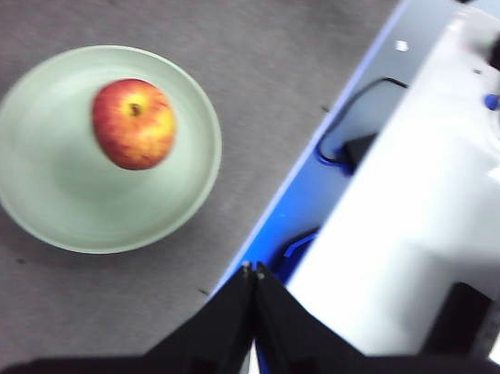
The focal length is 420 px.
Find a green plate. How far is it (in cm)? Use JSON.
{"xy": [83, 204], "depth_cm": 38.0}
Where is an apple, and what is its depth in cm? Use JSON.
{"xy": [134, 123], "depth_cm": 33.6}
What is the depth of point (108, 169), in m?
0.391
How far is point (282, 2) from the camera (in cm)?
46.4
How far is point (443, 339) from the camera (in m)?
0.371
